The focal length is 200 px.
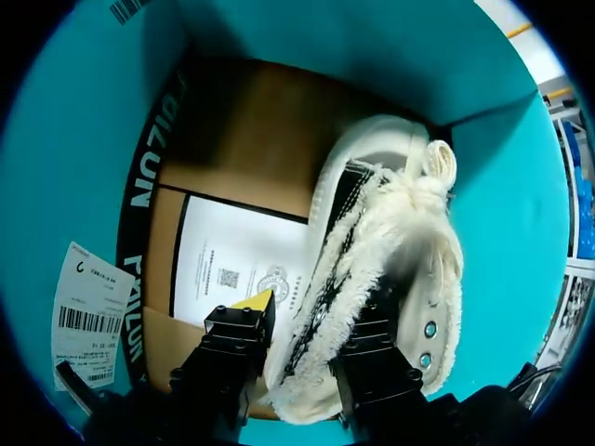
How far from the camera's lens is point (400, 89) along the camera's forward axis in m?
0.135

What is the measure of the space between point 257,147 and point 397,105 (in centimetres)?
14.8

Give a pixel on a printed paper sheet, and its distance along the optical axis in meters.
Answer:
(232, 265), 0.146 meters

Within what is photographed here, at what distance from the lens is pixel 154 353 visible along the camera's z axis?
130 mm

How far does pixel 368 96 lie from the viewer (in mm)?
157

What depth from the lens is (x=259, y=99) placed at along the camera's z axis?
145 mm

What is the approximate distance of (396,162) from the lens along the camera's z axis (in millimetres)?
106

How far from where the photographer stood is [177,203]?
13.8 centimetres

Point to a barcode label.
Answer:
[87,315]

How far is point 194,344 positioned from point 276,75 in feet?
0.858

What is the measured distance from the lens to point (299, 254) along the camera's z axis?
0.152m

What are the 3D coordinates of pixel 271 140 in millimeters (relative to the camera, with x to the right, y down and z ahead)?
(-22, -64, 147)

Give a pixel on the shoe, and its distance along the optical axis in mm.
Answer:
[410,213], 87 mm

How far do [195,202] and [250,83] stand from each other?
0.116 meters

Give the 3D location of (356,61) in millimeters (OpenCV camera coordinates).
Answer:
(48, -133, 120)

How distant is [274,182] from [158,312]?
0.531 ft

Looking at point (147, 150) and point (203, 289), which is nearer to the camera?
point (147, 150)

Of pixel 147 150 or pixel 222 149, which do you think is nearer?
pixel 147 150

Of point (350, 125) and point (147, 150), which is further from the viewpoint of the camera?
point (350, 125)

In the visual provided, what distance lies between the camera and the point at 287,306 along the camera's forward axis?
0.152m
